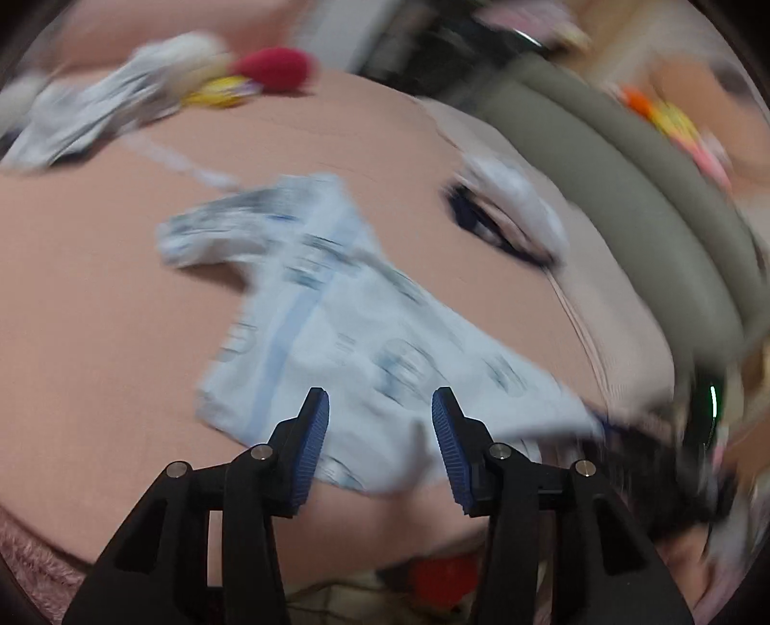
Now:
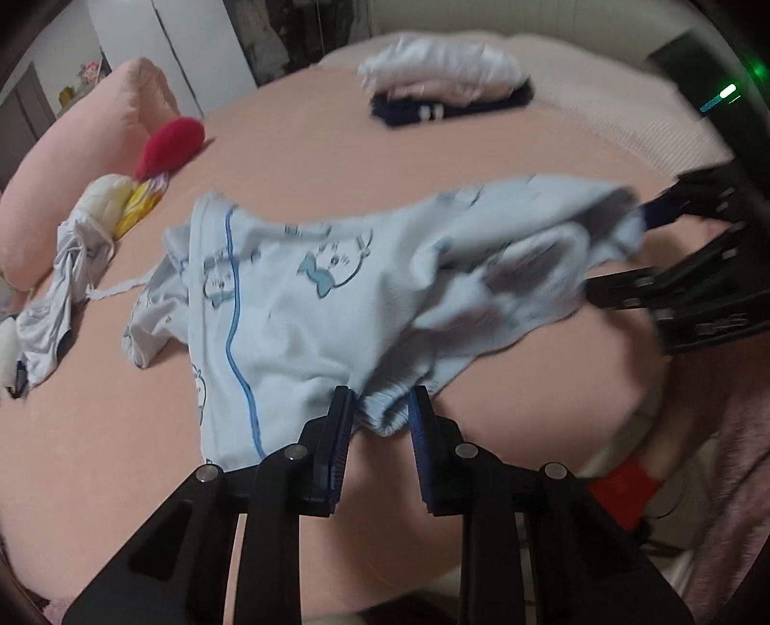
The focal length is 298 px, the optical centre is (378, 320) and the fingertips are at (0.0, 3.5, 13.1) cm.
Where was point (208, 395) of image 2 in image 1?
[252, 351]
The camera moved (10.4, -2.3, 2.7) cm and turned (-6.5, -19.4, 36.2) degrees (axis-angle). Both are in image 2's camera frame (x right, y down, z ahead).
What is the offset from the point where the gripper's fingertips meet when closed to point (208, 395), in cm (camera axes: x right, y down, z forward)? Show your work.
In image 1: (252, 351)
Lens distortion: too large to triangulate
Depth ≈ 14.2 cm
Right of the camera ≈ -9.5 cm
Down from the camera ≈ 4.2 cm
Offset = (right, down, depth) - fingertips = (-9.5, 4.2, 14.2) - (0.0, 3.5, 13.1) = (-9.5, 0.7, 1.1) cm
Between the fingers? no
